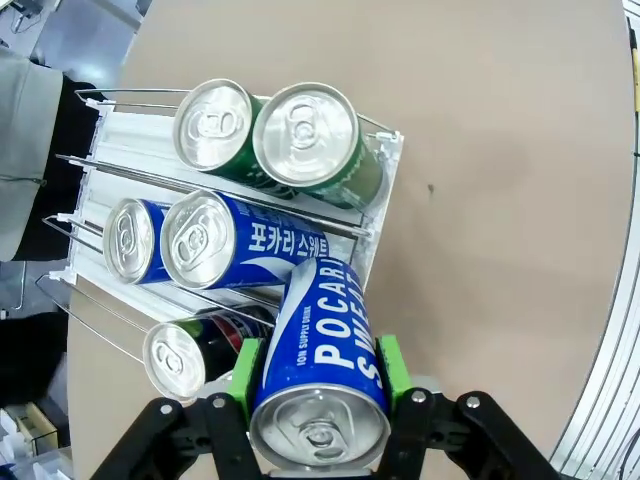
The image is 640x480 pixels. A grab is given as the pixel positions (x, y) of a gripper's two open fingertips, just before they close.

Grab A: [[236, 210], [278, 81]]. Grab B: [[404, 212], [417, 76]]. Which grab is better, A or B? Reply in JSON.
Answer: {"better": "A", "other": "misses"}

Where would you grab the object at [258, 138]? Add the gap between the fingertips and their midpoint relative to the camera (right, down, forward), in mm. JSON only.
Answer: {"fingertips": [[244, 202], [279, 87]], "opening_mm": 72, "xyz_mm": [-35, -58, 202]}

